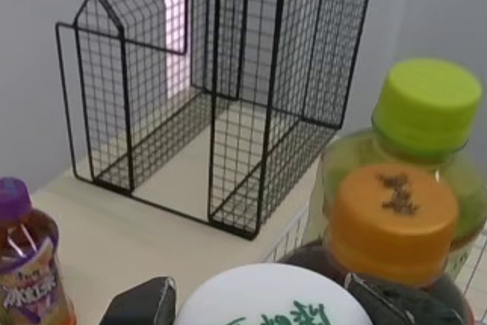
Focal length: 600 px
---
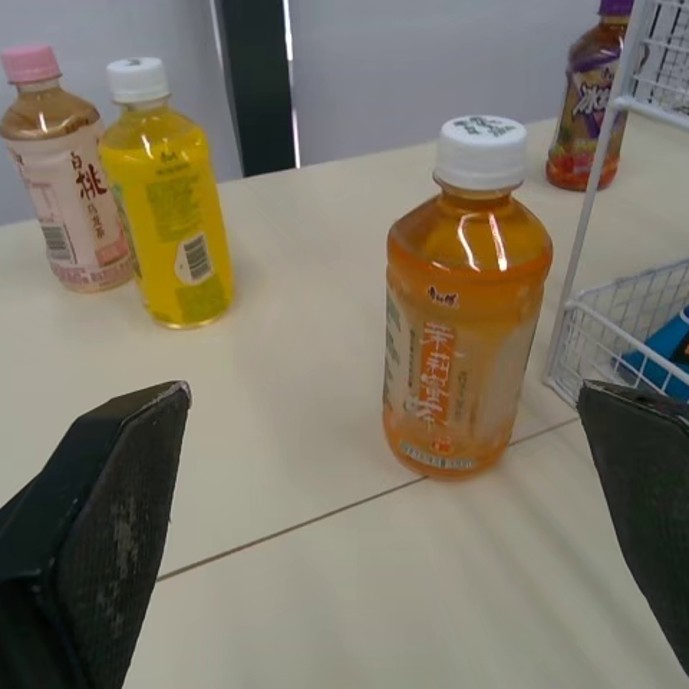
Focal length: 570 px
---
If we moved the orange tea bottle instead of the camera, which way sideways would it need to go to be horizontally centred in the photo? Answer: Left.
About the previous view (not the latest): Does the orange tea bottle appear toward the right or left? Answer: Left.
